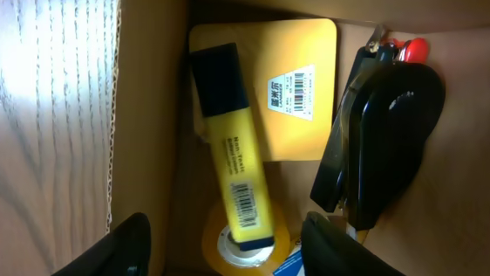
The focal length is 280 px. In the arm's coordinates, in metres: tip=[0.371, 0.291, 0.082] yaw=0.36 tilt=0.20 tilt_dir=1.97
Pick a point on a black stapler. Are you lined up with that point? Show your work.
Black stapler: pixel (383, 141)
Spot straight below the gripper: (224, 166)
Gap right in the picture ≈ 0.073 m
Gap up in the picture ≈ 0.022 m
Picture right, in the arm's axes = (cos(yaw), sin(yaw)) = (cos(0.36), sin(0.36)) = (0.936, 0.352)
Picture up, in the arm's axes = (-sin(yaw), cos(yaw)) = (-0.352, 0.936)
Move = gap right × picture right + gap up × picture up = 0.073 × (0.936, 0.352) + 0.022 × (-0.352, 0.936) = (0.061, 0.046) m
New position = tip + move = (0.371, 0.291) + (0.061, 0.046) = (0.432, 0.337) m
Length of the move = √(0.061² + 0.046²) = 0.076 m
Lined up (within 0.02 m)? 0.076 ≥ 0.02, so no
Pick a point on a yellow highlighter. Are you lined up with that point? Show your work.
Yellow highlighter: pixel (230, 150)
Spot straight below the gripper: (224, 166)
Gap right in the picture ≈ 0.004 m
Gap up in the picture ≈ 0.009 m
Picture right, in the arm's axes = (cos(yaw), sin(yaw)) = (cos(0.36), sin(0.36)) = (0.936, 0.352)
Picture up, in the arm's axes = (-sin(yaw), cos(yaw)) = (-0.352, 0.936)
Move = gap right × picture right + gap up × picture up = 0.004 × (0.936, 0.352) + 0.009 × (-0.352, 0.936) = (0.001, 0.010) m
New position = tip + move = (0.371, 0.291) + (0.001, 0.010) = (0.372, 0.301) m
Length of the move = √(0.001² + 0.010²) = 0.010 m
Lined up (within 0.02 m)? 0.010 < 0.02, so yes
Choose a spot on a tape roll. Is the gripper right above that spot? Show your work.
Tape roll: pixel (216, 259)
Spot straight below the gripper: (224, 166)
Gap right in the picture ≈ -0.004 m
Gap up in the picture ≈ -0.066 m
Picture right, in the arm's axes = (cos(yaw), sin(yaw)) = (cos(0.36), sin(0.36)) = (0.936, 0.352)
Picture up, in the arm's axes = (-sin(yaw), cos(yaw)) = (-0.352, 0.936)
Move = gap right × picture right + gap up × picture up = -0.004 × (0.936, 0.352) + (-0.066) × (-0.352, 0.936) = (0.019, -0.063) m
New position = tip + move = (0.371, 0.291) + (0.019, -0.063) = (0.390, 0.228) m
Length of the move = √(0.019² + (-0.063)²) = 0.066 m
Lined up (within 0.02 m)? 0.066 ≥ 0.02, so no
